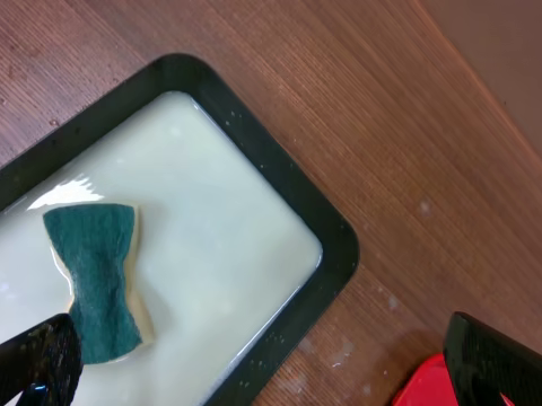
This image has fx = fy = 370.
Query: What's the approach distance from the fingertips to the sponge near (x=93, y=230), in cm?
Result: 10.5 centimeters
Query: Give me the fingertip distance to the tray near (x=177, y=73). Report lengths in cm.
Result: 20.1 centimeters
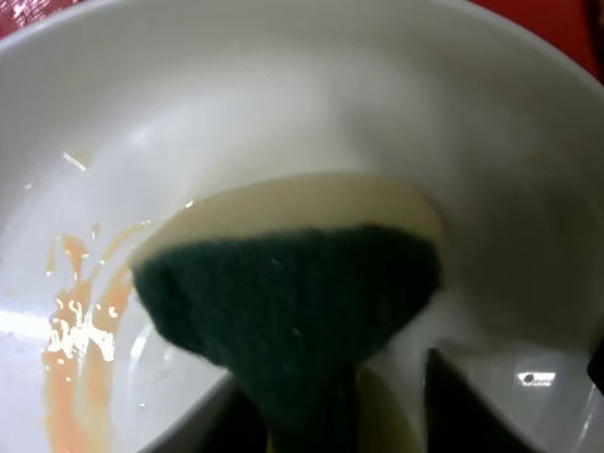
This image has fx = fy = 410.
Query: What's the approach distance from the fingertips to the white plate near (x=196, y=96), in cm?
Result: 1.0 centimeters
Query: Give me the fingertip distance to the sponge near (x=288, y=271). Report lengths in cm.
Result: 2.9 centimeters
